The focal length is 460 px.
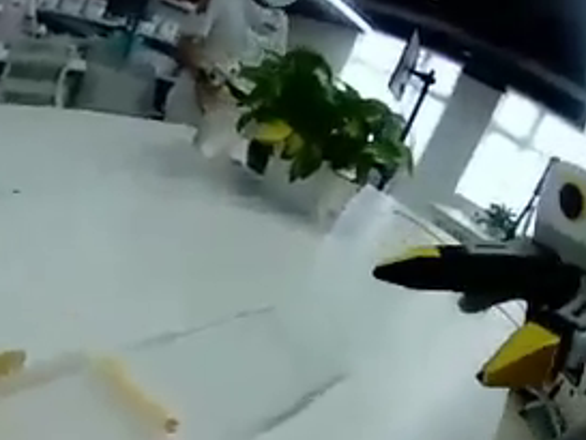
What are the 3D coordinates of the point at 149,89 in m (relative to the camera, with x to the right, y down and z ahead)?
(-1.025, -1.039, 3.243)

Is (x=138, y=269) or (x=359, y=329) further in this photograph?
(x=359, y=329)

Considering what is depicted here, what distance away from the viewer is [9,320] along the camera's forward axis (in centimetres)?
28.2

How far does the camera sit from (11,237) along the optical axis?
39.3 cm

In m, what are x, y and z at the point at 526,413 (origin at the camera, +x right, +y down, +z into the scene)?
(1.700, 1.195, 2.674)

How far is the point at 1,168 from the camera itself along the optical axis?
1.815 ft

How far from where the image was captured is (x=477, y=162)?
18.110 feet

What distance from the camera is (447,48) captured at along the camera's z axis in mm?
5662

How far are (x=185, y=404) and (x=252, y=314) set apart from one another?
6.85 inches

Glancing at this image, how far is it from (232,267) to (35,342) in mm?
294

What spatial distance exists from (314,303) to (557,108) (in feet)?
19.004

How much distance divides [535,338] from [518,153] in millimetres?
5827

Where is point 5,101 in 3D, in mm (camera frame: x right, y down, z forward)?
(-1887, -952, 2631)

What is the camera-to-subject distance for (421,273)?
0.294m

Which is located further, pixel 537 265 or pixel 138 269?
pixel 138 269

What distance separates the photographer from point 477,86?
555.7 cm

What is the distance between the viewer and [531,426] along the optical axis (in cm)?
252.1

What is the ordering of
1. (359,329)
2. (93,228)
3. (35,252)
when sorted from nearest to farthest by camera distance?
(35,252), (93,228), (359,329)

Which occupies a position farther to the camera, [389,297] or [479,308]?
[389,297]

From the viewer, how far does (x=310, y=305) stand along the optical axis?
54.4 cm

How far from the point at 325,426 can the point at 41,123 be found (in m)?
0.869

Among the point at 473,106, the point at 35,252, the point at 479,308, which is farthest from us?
the point at 473,106

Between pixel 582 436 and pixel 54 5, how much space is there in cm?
552.4
